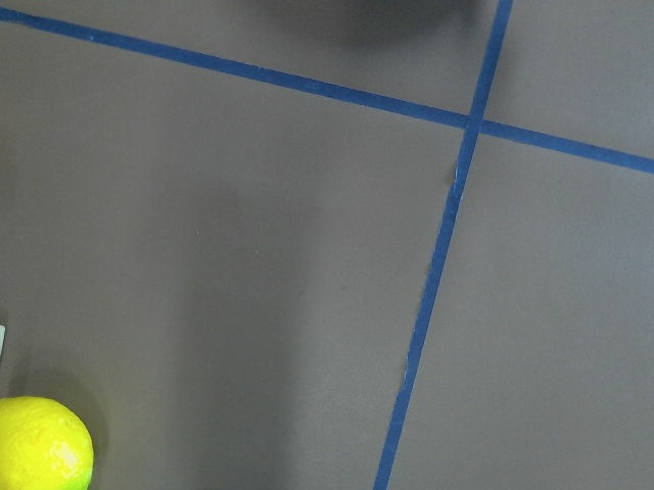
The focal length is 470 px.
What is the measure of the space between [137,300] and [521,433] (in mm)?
307

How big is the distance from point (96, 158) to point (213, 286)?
0.13m

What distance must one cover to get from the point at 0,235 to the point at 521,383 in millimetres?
410

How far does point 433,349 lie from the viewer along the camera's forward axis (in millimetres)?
354

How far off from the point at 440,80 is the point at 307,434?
283 millimetres

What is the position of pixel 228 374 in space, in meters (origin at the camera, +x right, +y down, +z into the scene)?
(-0.076, 0.099, 0.359)

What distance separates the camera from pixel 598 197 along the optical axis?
34.5 cm

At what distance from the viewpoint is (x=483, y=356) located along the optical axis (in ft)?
1.16

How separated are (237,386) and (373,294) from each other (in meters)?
0.12

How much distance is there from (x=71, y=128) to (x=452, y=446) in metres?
0.37

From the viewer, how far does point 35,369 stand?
0.36 metres

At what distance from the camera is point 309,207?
1.153 ft

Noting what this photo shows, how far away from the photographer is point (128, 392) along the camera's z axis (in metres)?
0.36

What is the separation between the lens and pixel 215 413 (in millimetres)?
361

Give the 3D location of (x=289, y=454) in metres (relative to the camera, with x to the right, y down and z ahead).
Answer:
(-0.029, 0.162, 0.361)

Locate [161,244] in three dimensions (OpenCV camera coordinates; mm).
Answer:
(-125, 1, 356)

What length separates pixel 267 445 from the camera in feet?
1.18

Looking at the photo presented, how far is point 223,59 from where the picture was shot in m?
0.35
